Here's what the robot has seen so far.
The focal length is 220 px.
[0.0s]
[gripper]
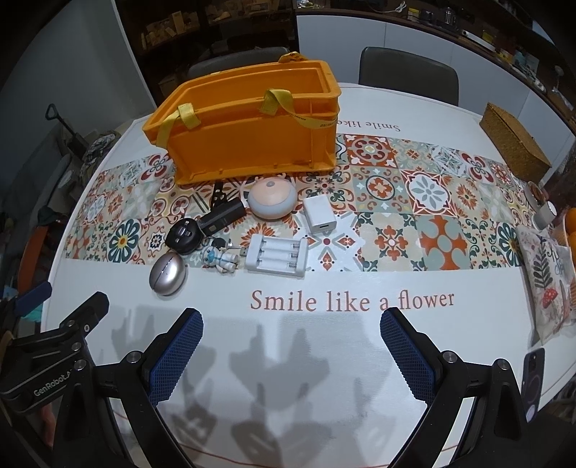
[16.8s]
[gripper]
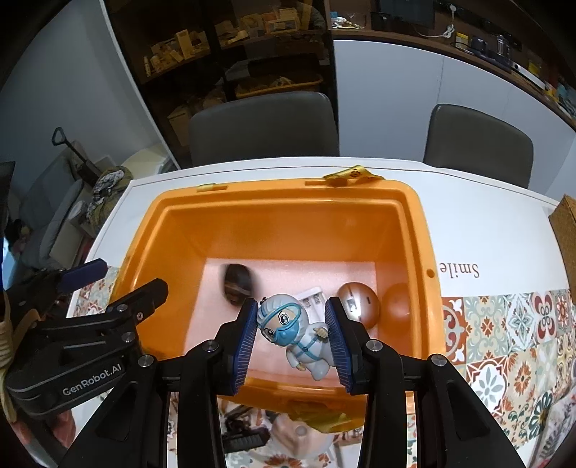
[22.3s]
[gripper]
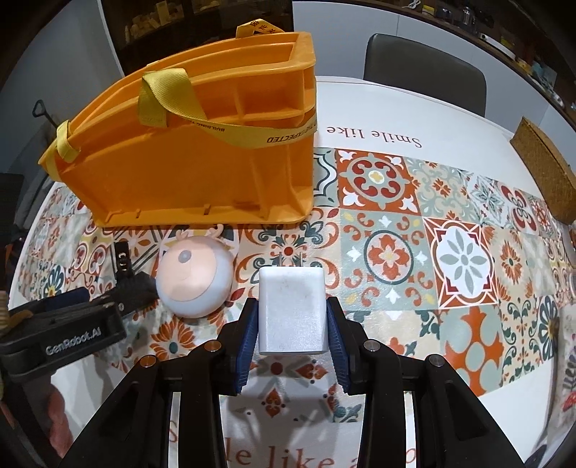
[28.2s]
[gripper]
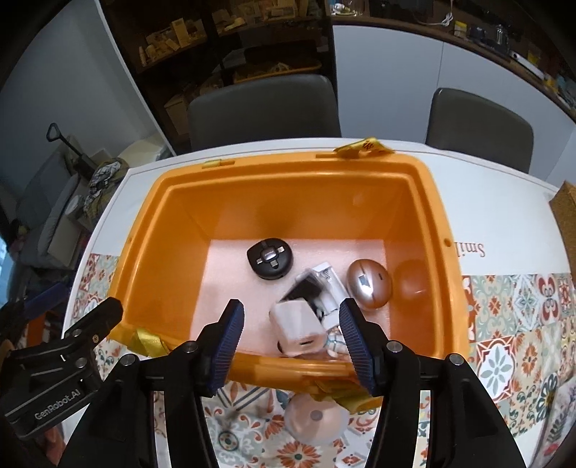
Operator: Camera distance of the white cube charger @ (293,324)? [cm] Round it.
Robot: 18cm
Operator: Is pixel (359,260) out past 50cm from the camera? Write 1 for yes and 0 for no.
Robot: 0
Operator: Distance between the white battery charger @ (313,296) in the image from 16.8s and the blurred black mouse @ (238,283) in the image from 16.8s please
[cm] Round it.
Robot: 9cm
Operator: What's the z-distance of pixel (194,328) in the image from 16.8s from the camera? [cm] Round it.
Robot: 28cm
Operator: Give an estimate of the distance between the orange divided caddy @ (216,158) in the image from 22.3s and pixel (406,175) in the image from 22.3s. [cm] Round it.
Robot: 22cm
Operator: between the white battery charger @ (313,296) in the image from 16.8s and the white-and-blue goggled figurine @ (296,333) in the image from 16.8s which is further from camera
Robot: the white battery charger
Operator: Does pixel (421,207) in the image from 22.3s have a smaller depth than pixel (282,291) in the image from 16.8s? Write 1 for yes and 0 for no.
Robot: 1
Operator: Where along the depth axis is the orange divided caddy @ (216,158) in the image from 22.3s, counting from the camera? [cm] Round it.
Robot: 14cm
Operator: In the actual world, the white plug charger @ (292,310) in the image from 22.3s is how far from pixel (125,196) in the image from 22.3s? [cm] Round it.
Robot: 21cm
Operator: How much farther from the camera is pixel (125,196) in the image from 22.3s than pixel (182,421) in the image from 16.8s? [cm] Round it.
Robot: 14cm
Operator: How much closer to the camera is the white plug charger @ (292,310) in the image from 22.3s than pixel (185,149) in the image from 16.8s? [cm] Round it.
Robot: 94cm
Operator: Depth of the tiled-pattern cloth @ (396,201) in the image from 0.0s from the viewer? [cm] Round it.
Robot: 32cm
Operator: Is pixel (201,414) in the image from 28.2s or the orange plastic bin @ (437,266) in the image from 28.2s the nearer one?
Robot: pixel (201,414) in the image from 28.2s
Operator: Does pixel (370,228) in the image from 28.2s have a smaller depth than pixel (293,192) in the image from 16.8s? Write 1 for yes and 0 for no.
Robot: 0
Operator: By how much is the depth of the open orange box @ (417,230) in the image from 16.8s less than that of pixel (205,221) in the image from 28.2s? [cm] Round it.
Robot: 12cm
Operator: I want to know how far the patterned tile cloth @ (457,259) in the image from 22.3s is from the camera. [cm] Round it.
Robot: 18cm
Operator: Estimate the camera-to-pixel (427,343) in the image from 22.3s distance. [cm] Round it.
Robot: 15cm
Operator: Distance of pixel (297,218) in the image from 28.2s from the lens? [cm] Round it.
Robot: 26cm
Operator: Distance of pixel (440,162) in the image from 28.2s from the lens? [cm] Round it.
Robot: 36cm
